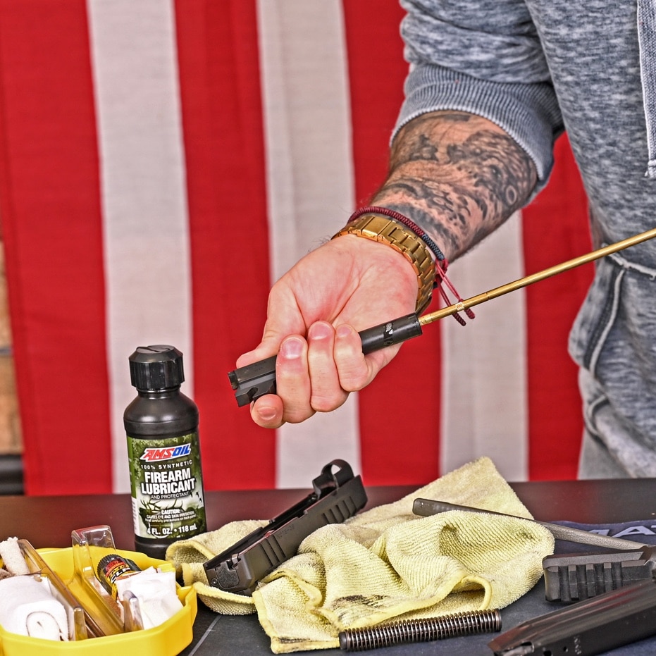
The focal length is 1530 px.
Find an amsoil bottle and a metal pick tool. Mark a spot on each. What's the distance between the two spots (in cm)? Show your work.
Amsoil bottle: at (163, 452), depth ≈ 92.6 cm
Metal pick tool: at (554, 528), depth ≈ 95.6 cm
Gap in the image plane ≈ 24.3 cm
Depth gap = 95.6 − 92.6 = 3.0 cm
Total distance = √(gap in the image plane² + depth gap²) = √(24.3² + 3.0²) = 24.5 cm
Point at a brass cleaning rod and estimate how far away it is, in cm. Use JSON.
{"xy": [552, 271], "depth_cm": 97.5}
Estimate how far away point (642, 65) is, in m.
1.07
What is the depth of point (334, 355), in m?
0.97
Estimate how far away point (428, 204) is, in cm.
111.9
